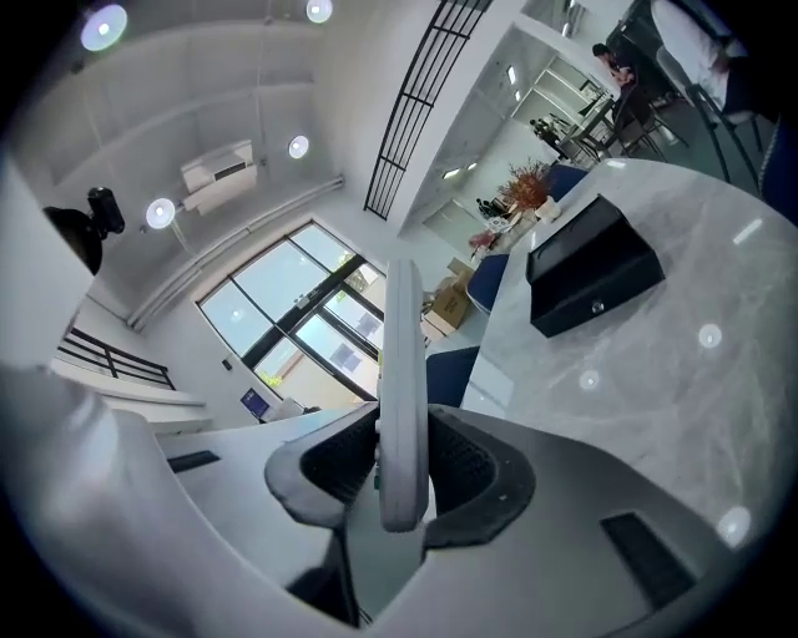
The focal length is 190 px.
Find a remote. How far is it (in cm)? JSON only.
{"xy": [404, 363], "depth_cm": 9.3}
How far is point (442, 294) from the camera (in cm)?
337.1
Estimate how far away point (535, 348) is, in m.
0.329
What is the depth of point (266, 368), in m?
2.876
